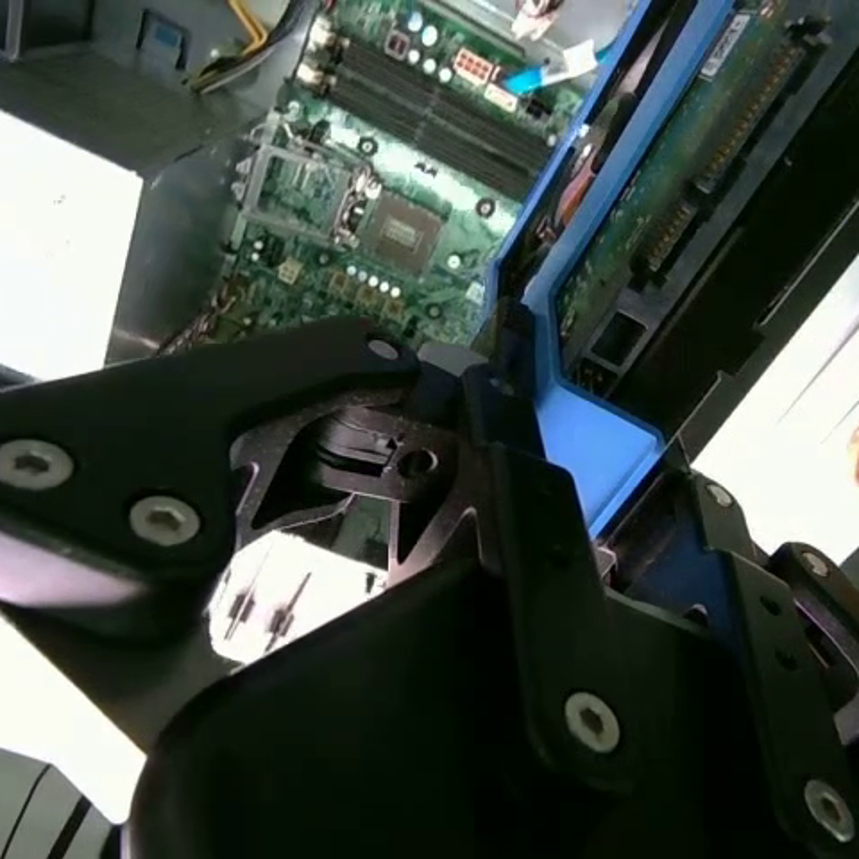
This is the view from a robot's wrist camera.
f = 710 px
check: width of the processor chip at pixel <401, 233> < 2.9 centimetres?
No
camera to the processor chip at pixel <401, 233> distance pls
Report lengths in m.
Looking through the camera, the processor chip at pixel <401, 233> is about 0.423 metres away.
